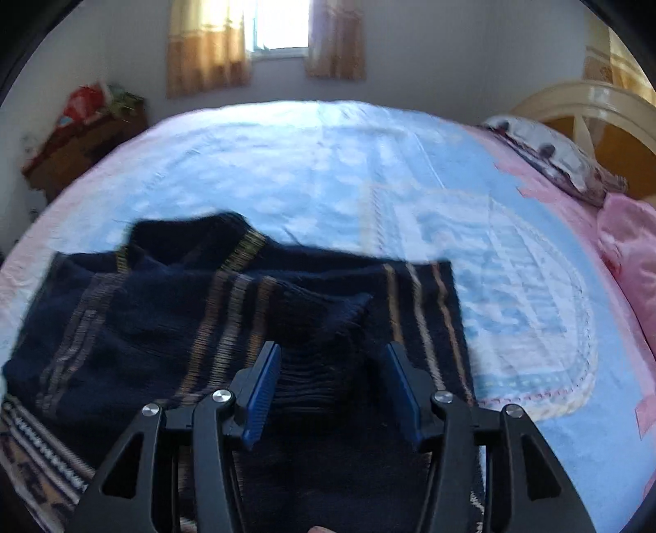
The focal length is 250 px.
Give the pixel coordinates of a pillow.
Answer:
[549, 156]

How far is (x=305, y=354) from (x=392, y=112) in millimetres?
982

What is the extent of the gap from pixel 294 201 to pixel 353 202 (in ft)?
0.218

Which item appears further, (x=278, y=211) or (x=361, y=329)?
(x=278, y=211)

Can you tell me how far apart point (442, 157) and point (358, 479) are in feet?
1.714

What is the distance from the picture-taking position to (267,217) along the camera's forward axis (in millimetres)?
254

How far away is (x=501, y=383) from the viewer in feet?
0.459

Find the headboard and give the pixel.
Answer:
(582, 106)

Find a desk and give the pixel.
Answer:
(82, 144)

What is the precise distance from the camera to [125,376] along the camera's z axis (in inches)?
4.57

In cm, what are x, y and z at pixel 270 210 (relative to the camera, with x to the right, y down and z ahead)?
(-6.5, -7.9, 26.3)

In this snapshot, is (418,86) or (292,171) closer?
(292,171)

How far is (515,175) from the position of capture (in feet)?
1.375

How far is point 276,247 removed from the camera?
18.8 cm

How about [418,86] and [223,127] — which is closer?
[223,127]

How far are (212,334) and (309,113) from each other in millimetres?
753

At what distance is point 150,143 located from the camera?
53.3cm

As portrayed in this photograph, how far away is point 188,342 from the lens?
0.457ft

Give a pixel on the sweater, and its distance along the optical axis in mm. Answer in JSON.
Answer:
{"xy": [229, 328], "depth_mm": 148}

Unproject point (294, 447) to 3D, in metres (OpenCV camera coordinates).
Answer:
(-0.018, 0.082, 0.104)

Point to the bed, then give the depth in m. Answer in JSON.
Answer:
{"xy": [328, 171], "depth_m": 0.332}

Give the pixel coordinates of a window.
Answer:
(283,24)

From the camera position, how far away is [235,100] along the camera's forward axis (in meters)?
1.435
